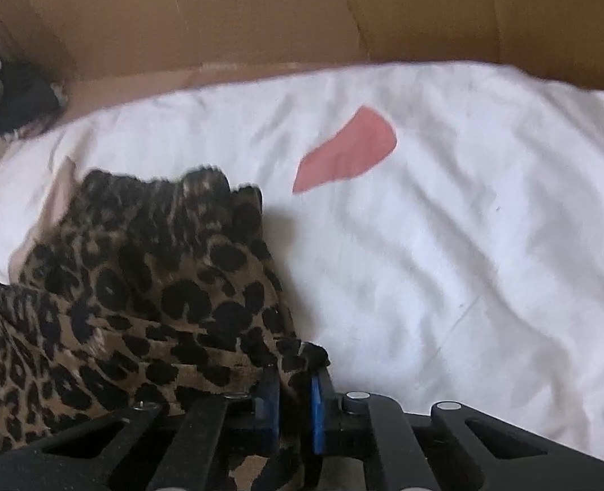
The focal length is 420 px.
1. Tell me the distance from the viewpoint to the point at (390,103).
Approx. 10.6 in
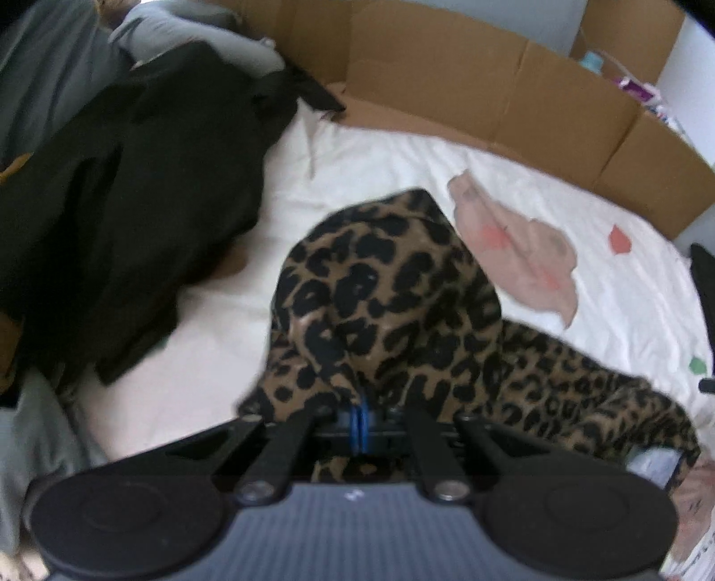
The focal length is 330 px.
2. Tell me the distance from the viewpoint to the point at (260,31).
Approx. 15.9 in
